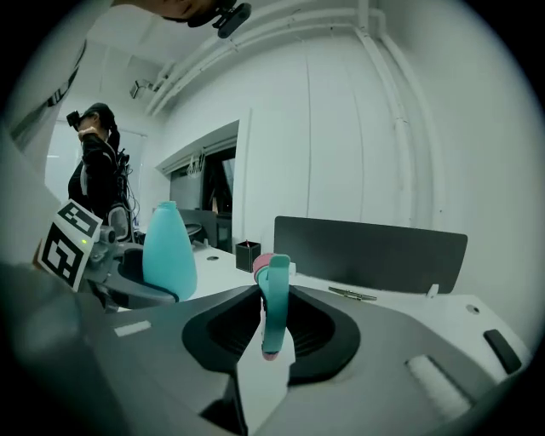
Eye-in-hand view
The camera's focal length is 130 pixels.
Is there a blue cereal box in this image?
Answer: No
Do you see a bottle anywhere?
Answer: Yes
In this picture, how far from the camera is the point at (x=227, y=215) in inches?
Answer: 56.6 in
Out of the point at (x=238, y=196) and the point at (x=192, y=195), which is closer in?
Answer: The point at (x=238, y=196)
